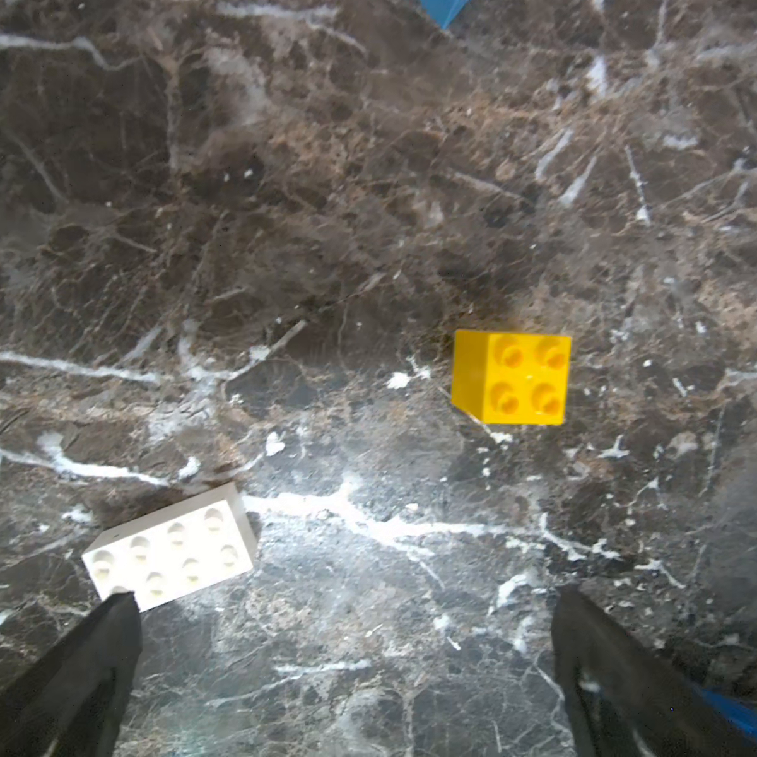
To line up on the yellow four-stud brick at [511, 379], the camera view shows the gripper should go up.
To line up with the yellow four-stud brick at [511, 379], the gripper must shift right.
The side of the gripper that the white brick at [173, 547] is on is the left.
The distance from the camera to the white brick at [173, 547] is 18 cm.
